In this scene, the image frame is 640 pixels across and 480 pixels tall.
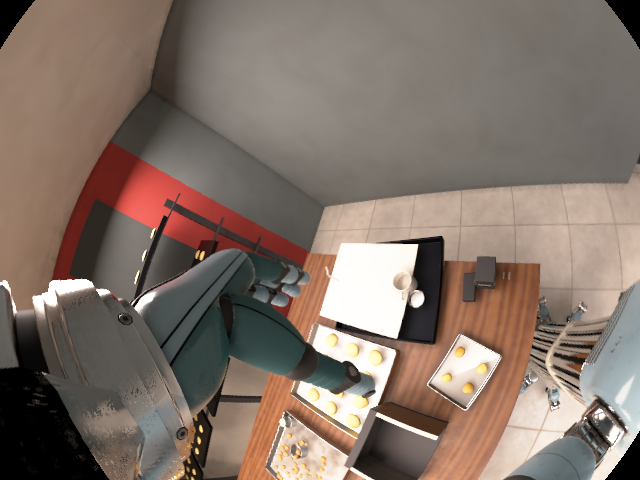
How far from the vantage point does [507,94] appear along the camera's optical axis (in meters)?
0.78

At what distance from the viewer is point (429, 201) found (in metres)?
2.00

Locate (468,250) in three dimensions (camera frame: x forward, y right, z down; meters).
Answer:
(1.557, 1.213, 0.086)

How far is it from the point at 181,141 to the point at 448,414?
281.4cm

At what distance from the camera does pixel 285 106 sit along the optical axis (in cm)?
153.6

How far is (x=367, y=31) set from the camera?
802mm

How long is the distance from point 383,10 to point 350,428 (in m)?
2.09

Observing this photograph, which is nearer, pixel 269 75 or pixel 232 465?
pixel 269 75

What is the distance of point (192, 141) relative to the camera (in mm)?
1876

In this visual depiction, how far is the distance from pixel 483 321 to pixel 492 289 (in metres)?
0.14

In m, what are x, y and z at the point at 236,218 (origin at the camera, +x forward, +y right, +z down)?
(2.258, -0.883, -0.227)

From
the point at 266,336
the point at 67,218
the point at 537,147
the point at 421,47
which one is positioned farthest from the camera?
the point at 67,218

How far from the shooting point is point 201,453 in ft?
4.12

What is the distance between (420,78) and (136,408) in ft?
4.91

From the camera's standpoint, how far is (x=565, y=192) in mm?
1004

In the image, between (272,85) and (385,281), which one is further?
(272,85)

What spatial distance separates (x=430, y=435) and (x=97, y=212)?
8.594ft

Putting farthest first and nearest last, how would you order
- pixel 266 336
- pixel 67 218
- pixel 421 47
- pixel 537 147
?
pixel 67 218, pixel 537 147, pixel 421 47, pixel 266 336

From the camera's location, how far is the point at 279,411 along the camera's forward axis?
1192mm

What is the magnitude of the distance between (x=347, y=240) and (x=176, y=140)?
2163mm

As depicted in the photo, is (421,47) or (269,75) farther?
(269,75)

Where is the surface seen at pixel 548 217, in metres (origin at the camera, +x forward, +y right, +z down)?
(1.099, 1.792, -0.176)

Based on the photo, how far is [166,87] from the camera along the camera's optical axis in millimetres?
1438
